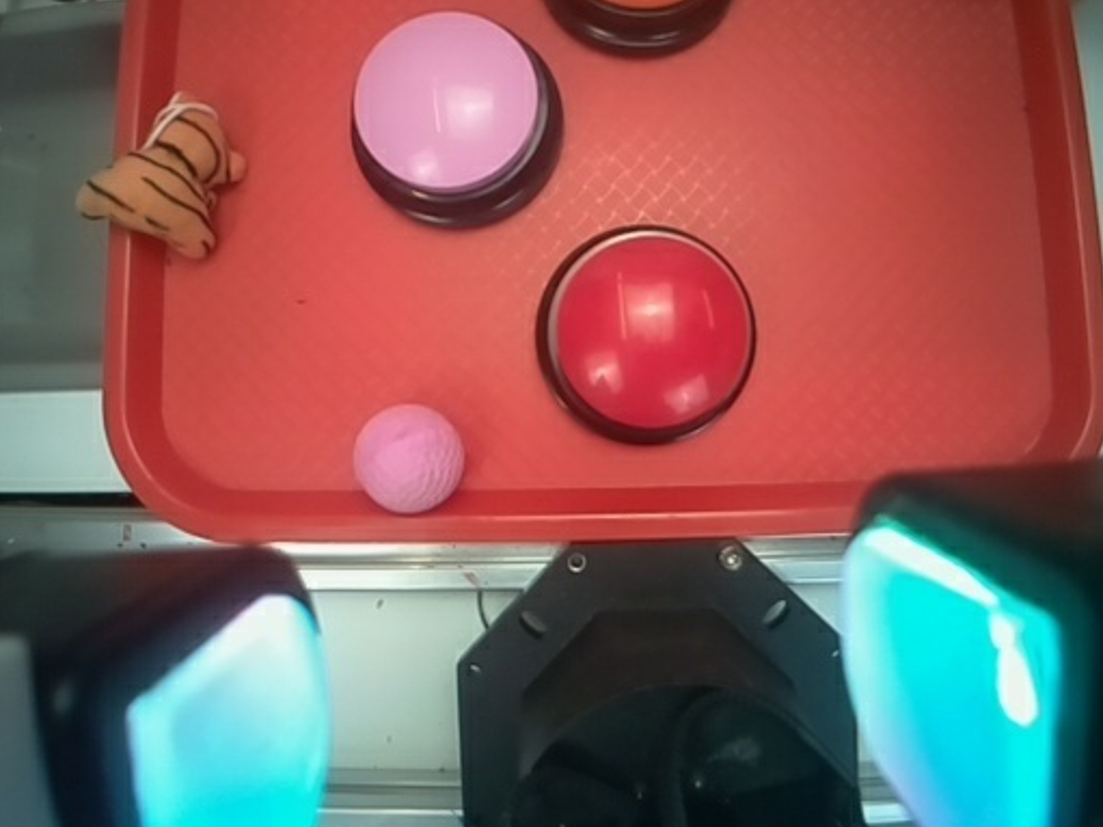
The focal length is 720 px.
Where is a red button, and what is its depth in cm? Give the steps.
Pixel: (648, 329)
Opposite edges: (563, 402), (730, 268)
Size in the image = √((730 - 563)² + (402 - 268)²) = 214 px
Real size ≈ 8.0 cm
Distance from the camera = focal length · real size / size in the image = 720 · 8.0 / 214 = 26.9 cm
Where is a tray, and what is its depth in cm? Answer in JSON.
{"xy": [909, 234], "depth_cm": 30.0}
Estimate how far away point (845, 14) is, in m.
0.308
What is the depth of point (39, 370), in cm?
28.9
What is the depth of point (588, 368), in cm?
25.9
